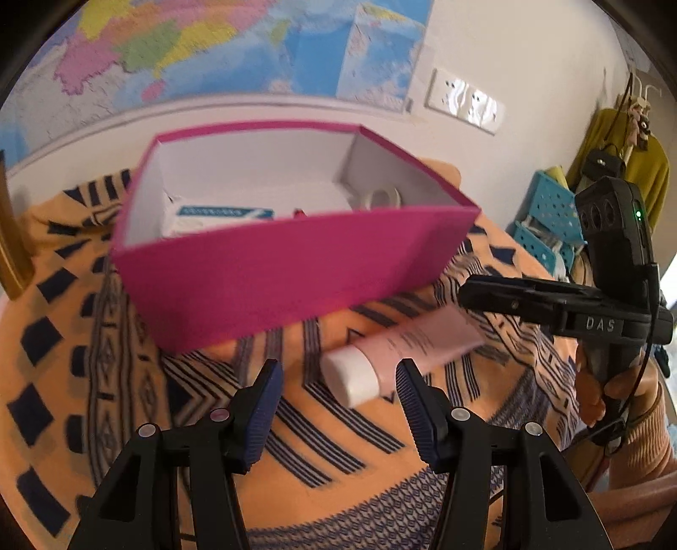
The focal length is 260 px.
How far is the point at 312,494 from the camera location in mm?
128

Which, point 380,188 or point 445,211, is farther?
point 380,188

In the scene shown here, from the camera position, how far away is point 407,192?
0.296 m

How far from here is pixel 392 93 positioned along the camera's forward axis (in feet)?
1.103

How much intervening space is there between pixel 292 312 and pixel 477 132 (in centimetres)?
58.2

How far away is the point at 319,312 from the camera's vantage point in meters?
0.220

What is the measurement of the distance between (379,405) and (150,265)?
17.4 centimetres

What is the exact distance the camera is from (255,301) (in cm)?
17.0

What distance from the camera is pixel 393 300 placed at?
25.7cm

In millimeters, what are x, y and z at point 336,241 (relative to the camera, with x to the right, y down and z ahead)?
(-2, -35, 161)

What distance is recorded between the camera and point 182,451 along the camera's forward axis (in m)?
0.059

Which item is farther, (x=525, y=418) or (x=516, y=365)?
(x=516, y=365)

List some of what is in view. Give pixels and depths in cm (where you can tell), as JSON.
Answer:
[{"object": "magenta box", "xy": [287, 270], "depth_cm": 16.1}, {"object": "white-and-teal medicine carton", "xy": [220, 213], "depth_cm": 25.8}, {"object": "pink tube", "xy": [412, 346], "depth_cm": 18.8}, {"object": "orange patterned cloth", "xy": [126, 380], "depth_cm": 14.1}, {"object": "map", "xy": [211, 46]}]

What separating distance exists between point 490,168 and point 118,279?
78.7 centimetres

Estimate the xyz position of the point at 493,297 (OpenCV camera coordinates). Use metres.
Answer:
(0.093, 0.000, 0.137)

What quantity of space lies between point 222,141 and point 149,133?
124mm

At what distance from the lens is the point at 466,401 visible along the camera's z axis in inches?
7.53

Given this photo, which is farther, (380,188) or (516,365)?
(380,188)
